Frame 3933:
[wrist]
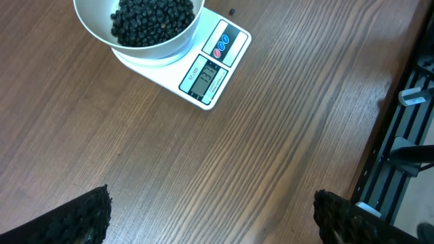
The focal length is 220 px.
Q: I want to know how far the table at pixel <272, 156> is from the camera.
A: 348 millimeters
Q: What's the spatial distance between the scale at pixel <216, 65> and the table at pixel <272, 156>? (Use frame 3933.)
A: 170 millimeters
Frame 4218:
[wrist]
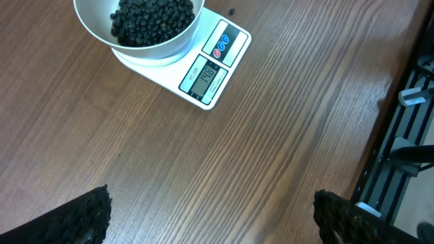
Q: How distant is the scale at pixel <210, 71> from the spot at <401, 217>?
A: 376 millimeters
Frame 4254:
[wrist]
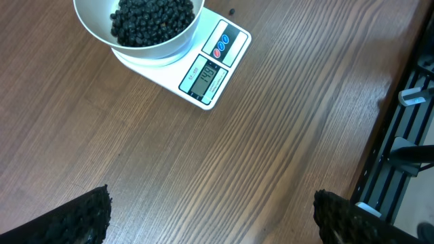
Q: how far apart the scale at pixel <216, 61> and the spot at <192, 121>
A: 105 millimeters
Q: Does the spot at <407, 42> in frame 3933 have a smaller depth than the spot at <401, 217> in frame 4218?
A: no
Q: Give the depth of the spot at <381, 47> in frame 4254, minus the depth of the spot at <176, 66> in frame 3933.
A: 55 millimeters
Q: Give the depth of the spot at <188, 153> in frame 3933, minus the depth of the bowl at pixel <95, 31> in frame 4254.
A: 66 millimeters
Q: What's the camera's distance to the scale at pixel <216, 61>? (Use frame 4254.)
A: 355 millimeters
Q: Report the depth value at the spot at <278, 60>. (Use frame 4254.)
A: 381 millimeters
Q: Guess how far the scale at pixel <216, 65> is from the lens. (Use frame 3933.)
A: 351 millimeters
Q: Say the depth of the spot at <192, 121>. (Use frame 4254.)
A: 355 millimeters
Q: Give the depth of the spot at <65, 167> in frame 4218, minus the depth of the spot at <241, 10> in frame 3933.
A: -58 millimeters
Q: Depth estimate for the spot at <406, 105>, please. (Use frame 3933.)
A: 348 millimeters
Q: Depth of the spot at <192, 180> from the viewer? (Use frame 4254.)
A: 340 millimeters
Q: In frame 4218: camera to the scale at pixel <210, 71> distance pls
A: 353 millimeters
